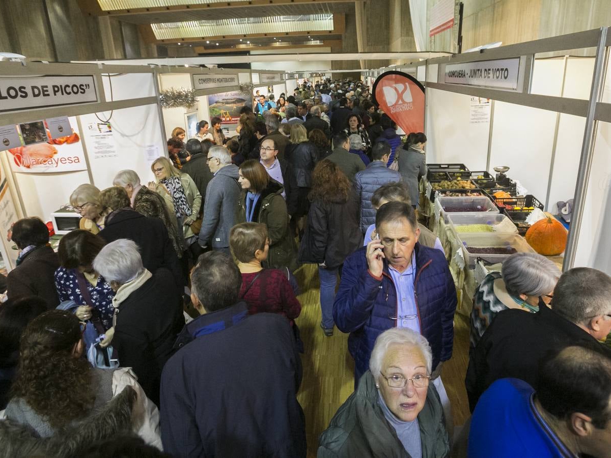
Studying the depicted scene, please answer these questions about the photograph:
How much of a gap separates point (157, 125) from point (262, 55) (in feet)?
6.71

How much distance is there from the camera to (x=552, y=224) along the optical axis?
3235mm

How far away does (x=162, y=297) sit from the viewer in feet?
7.19

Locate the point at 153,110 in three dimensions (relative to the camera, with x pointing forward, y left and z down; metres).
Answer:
(4.37, 1.64, -1.28)

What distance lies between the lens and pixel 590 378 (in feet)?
3.53

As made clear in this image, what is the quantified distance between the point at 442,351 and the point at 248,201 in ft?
7.25

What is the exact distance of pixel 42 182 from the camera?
482cm

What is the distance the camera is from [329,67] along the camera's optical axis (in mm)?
33645

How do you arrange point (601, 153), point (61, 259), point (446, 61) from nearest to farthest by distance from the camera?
point (601, 153) → point (61, 259) → point (446, 61)

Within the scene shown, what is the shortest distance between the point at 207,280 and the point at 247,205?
2.10 m

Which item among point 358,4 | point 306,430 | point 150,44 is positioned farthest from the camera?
point 150,44

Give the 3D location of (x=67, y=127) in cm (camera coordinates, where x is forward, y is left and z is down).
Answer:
(329, 191, -81)

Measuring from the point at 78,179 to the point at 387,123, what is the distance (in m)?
5.00

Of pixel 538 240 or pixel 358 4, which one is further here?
pixel 358 4

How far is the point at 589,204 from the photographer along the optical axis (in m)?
1.97

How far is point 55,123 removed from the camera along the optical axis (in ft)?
10.3

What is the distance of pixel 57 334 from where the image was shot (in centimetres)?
146

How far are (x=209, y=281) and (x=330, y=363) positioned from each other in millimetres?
2093

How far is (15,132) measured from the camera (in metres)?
2.78

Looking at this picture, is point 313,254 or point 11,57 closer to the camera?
point 11,57

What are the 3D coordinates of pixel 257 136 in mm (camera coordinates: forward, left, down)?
(6772, 807, -1555)

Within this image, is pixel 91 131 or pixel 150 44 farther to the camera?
pixel 150 44

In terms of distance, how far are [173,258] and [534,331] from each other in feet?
8.46
